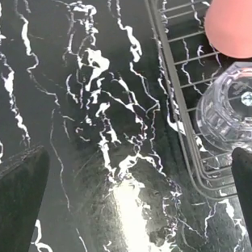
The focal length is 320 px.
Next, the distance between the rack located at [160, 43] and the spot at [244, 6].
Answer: 0.154m
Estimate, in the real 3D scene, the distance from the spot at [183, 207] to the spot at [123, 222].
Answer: 0.076m
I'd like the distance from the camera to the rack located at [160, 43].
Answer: 0.409m
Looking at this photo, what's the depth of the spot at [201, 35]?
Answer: 0.402m
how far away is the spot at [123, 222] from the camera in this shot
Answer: 0.388m
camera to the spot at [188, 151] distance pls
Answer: 0.386m
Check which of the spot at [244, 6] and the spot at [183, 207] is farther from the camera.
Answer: the spot at [183, 207]
